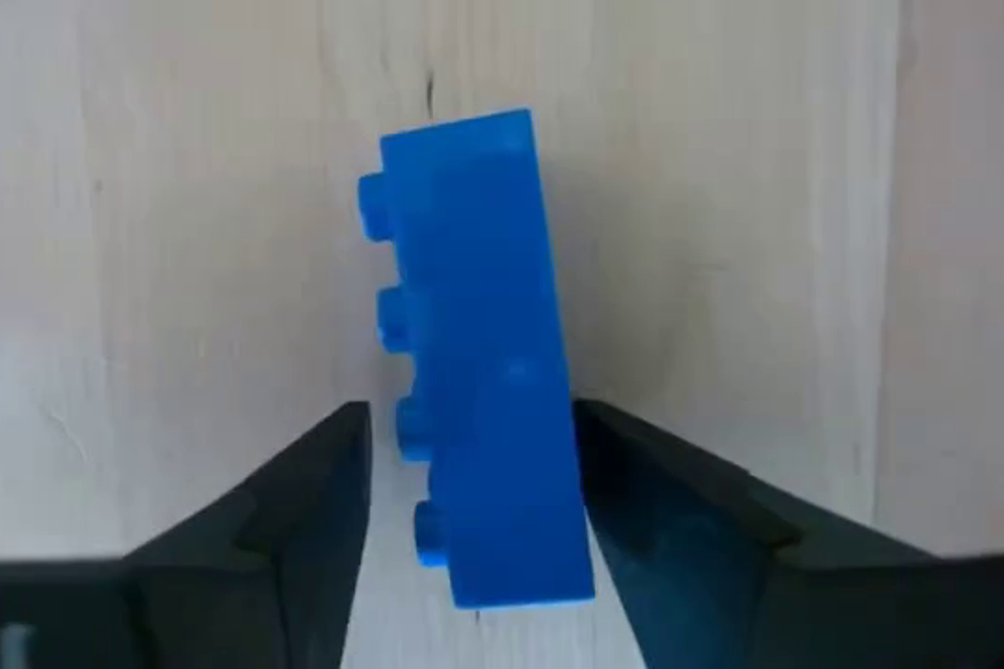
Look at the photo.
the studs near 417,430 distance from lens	3 in
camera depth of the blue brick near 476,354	3 in
